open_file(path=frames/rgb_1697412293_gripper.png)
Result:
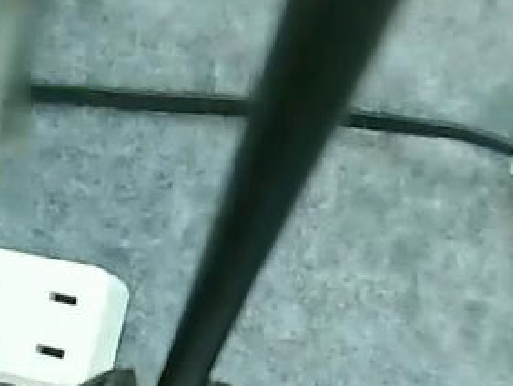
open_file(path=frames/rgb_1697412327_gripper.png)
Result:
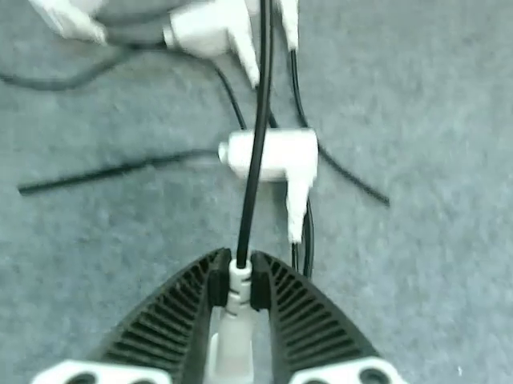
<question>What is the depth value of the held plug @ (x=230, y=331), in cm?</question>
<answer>Around 12.5 cm.</answer>
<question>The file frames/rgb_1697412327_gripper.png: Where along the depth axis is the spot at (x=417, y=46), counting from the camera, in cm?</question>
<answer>Around 24.2 cm.</answer>
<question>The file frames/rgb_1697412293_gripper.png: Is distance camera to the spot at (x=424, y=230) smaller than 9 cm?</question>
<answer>No.</answer>
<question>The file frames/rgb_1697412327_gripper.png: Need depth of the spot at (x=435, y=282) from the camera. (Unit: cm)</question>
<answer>Around 19.8 cm.</answer>
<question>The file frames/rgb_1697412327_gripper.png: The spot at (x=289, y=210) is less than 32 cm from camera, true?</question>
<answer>Yes.</answer>
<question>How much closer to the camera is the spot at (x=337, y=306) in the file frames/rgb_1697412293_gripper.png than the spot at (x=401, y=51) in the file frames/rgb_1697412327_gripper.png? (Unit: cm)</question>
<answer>4.7 cm.</answer>
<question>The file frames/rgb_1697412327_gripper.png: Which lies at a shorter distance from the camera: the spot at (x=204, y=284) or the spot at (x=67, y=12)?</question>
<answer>The spot at (x=204, y=284).</answer>
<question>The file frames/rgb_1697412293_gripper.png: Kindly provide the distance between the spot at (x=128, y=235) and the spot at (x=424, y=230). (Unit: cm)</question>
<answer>Around 7.2 cm.</answer>
